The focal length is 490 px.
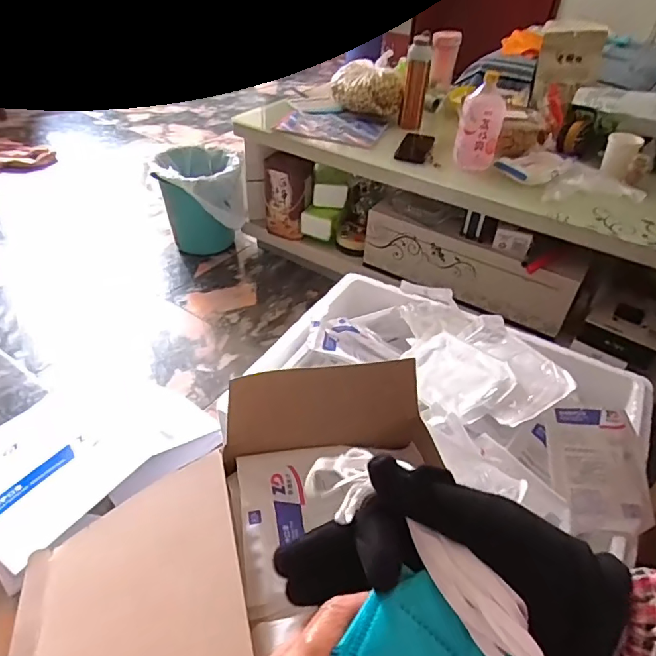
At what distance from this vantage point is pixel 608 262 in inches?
42.63

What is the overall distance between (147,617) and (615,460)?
0.584m

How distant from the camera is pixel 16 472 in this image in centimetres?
87.7

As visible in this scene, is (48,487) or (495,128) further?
(495,128)

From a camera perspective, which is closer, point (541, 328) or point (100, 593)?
point (100, 593)

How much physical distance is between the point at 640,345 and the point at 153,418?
3.378 ft

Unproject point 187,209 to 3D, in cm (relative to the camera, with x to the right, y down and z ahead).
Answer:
(-40.0, -33.8, 139.6)

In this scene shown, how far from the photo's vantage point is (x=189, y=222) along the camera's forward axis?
4.712 ft

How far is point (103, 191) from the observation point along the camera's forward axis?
200.5cm

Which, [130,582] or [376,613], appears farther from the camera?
[130,582]

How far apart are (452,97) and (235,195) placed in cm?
67.1

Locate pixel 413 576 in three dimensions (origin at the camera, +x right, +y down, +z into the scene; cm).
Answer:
(4.4, 12.7, 25.1)

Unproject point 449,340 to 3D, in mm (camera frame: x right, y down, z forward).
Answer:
(194, 21, 786)

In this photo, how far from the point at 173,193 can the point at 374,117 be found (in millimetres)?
586

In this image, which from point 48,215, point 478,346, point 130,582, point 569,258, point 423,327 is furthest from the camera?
point 48,215

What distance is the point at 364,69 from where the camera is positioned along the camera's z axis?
1.336 m

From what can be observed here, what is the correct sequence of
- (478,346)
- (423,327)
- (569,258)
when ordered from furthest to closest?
(569,258), (423,327), (478,346)

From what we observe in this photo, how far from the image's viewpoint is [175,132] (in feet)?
7.266

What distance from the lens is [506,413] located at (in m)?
0.673

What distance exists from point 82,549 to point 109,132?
2198 millimetres

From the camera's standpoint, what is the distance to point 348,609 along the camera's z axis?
9.53 inches

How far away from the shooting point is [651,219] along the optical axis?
990 mm

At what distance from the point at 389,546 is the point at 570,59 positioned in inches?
55.62
